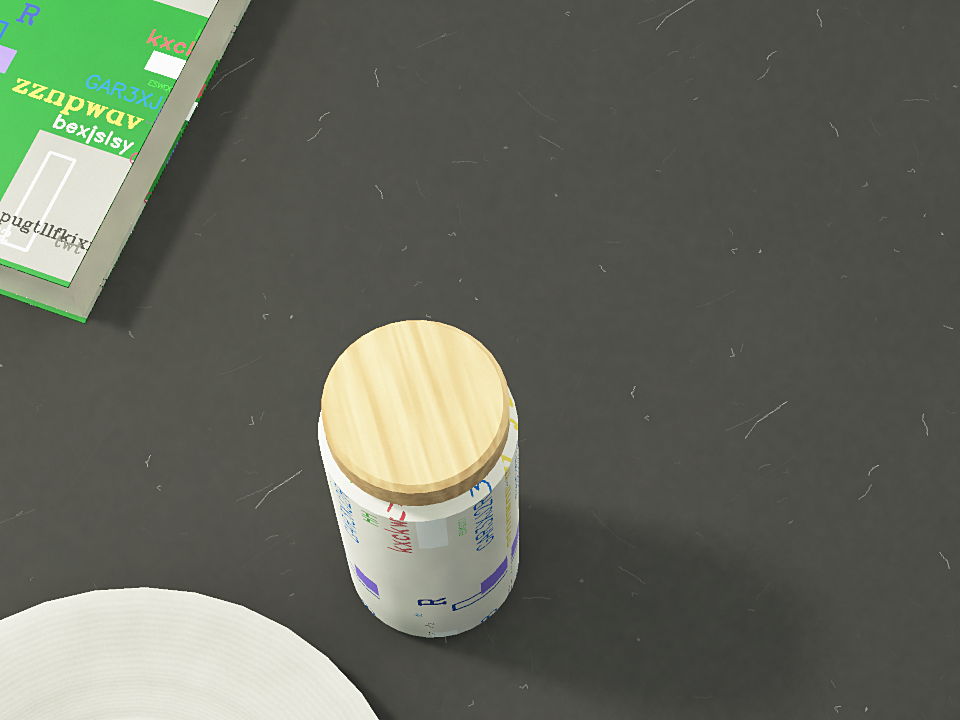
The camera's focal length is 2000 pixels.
Say the depth of the jar seen at [424, 475].
1) 2075 mm 2) 1127 mm 3) 612 mm
3

From the camera's point of view, is pixel [252, 302] or pixel [496, 557] farther away?
1) pixel [252, 302] 2) pixel [496, 557]
1

At what distance from the camera does pixel [415, 509] appear?
1) 362 mm 2) 626 mm
2

Distance from the jar seen at [424, 475] to pixel [10, 617]?
1) 208 mm 2) 53 mm 3) 105 mm 4) 26 mm
1

Please verify whether the lens is less than 1000 mm from pixel [101, 595].
1) Yes 2) No
1

If I'm looking through this camera, how far away is pixel [59, 62]?
1) 395 mm 2) 817 mm
2

Can you tell how far pixel [35, 116] is from the camera?
1) 1677 mm 2) 7254 mm 3) 3488 mm 4) 806 mm
4

What's the distance from my viewpoint to pixel [10, 617]?
1) 3184 mm 2) 6622 mm 3) 1531 mm 4) 736 mm
4

